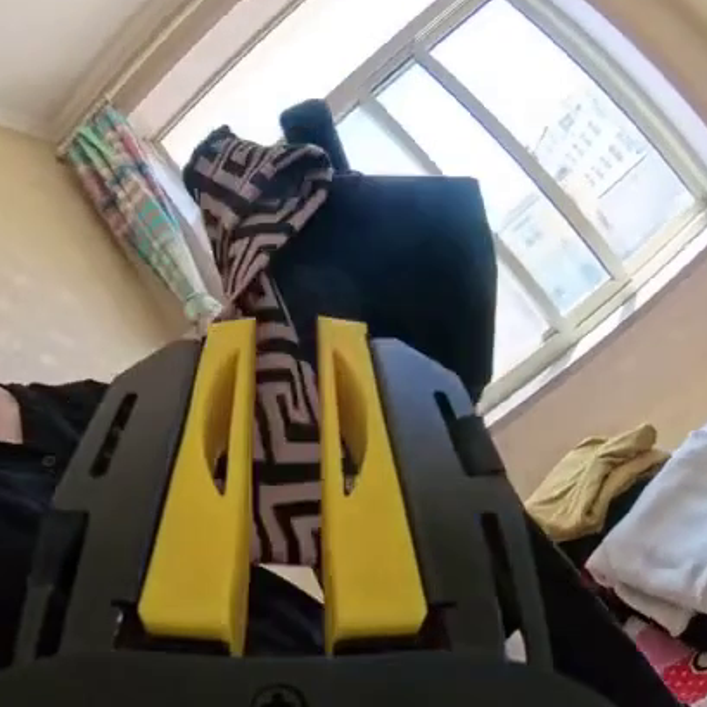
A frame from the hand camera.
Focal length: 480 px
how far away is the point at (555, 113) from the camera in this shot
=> 5.2 ft
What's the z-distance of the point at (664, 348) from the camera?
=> 4.3 ft
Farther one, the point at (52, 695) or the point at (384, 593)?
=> The point at (384, 593)
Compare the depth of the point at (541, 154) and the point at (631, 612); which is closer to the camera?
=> The point at (631, 612)
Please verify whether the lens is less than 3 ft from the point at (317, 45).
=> No
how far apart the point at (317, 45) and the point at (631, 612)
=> 7.0 ft
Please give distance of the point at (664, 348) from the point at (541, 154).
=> 2.6 ft
